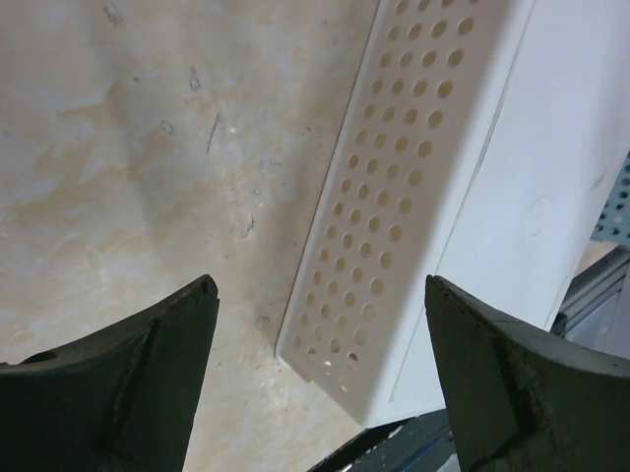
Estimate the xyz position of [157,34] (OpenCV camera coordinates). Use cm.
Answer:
(-7.0, -8.7, 16.3)

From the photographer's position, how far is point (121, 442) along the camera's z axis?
7.8 centimetres

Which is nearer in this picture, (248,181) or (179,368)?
(179,368)

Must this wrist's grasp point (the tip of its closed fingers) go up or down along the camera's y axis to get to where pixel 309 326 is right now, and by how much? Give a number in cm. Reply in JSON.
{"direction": "down", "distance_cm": 3.7}

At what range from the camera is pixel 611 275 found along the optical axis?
24.16 inches

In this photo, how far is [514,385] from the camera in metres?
0.08

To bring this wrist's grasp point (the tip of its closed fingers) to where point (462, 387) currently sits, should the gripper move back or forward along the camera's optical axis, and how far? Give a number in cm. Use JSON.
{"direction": "back", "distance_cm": 4.0}

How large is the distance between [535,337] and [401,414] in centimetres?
14.6

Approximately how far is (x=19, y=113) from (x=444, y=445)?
1.605 ft

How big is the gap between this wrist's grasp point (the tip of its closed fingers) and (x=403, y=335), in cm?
6.4

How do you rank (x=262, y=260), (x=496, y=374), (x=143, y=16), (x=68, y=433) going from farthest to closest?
(x=262, y=260) > (x=143, y=16) > (x=496, y=374) > (x=68, y=433)

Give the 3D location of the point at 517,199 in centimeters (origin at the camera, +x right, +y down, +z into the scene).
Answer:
(10.9, -2.1, 21.1)

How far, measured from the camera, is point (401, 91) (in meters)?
0.20

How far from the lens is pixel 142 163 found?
176 millimetres

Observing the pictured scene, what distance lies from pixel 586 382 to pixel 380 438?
361 mm

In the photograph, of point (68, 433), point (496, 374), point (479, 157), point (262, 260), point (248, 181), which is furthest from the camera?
point (262, 260)

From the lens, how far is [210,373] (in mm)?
234

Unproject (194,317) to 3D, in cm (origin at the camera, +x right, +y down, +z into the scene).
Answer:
(-3.9, 2.5, 12.0)

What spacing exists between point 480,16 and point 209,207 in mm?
159

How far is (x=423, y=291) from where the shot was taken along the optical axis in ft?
0.61

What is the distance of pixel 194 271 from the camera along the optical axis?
0.681ft

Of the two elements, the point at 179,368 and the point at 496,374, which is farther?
the point at 179,368

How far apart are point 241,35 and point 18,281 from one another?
0.488 ft

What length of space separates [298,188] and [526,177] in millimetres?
127

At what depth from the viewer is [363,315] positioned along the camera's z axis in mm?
205

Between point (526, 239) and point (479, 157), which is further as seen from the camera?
point (526, 239)

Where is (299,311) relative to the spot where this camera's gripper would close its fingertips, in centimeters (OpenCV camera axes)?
(-1.4, 2.9, 9.7)
